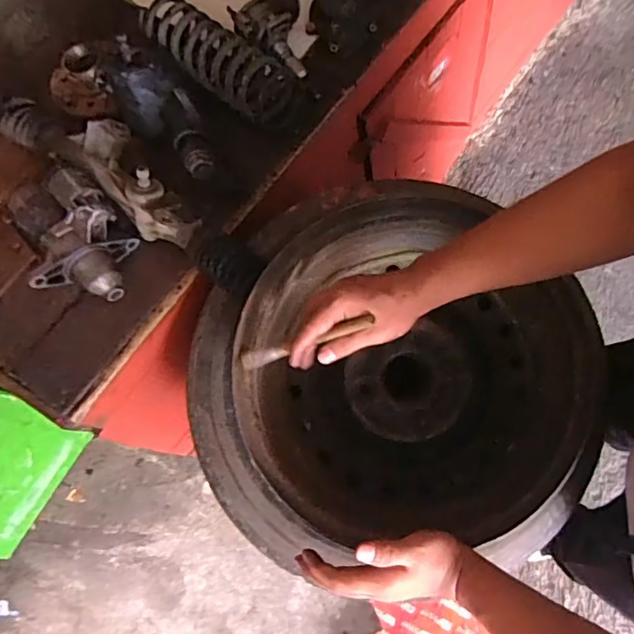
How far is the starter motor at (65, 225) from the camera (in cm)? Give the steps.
Edges: (59, 164), (59, 287)
Actual size ~ 16.8 cm
Size in pixels = 287 - 164 = 123 px
Focal length ~ 540 px
Depth = focal length * actual size / size in pixels = 540 * 16.8 / 123 = 73.8 cm
